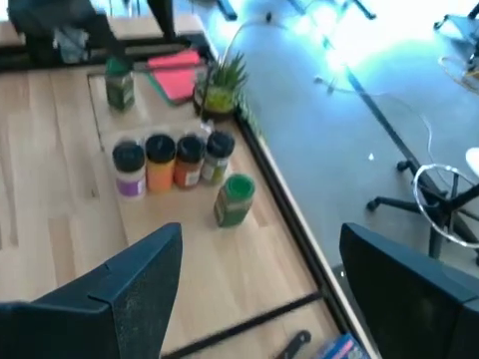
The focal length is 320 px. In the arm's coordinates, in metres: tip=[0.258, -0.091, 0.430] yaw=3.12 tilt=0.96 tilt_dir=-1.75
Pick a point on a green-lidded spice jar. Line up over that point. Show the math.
Green-lidded spice jar: at (234, 200)
Spot straight below the gripper: (173, 356)
Gap right in the image: about 0.059 m
Gap up in the image: about 0.190 m
Image right, in the arm's axes = (cos(yaw), sin(yaw)) = (cos(3.12), sin(3.12)) = (-1.000, 0.022)
Image up, in the arm's axes = (-sin(yaw), cos(yaw)) = (-0.022, -1.000)
Move = gap right * image right + gap up * image up = 0.059 * (-1.000, 0.022) + 0.190 * (-0.022, -1.000) = (-0.063, -0.189) m
Goal = tip + move = (0.258, -0.091) + (-0.063, -0.189) = (0.195, -0.280) m
Length of the move = sqrt((-0.063)^2 + (-0.189)^2) = 0.199 m
Lined up to begin with (within 0.02 m)? 0.199 >= 0.02, so no
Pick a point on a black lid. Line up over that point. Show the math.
Black lid: at (161, 144)
Spot straight below the gripper: (173, 356)
Gap right in the image: about -0.055 m
Gap up in the image: about 0.262 m
Image right, in the arm's axes = (cos(yaw), sin(yaw)) = (cos(3.12), sin(3.12)) = (-1.000, 0.022)
Image up, in the arm's axes = (-sin(yaw), cos(yaw)) = (-0.022, -1.000)
Move = gap right * image right + gap up * image up = -0.055 * (-1.000, 0.022) + 0.262 * (-0.022, -1.000) = (0.049, -0.263) m
Goal = tip + move = (0.258, -0.091) + (0.049, -0.263) = (0.307, -0.354) m
Length of the move = sqrt(0.049^2 + (-0.263)^2) = 0.268 m
Lined up to begin with (within 0.02 m)? 0.268 >= 0.02, so no
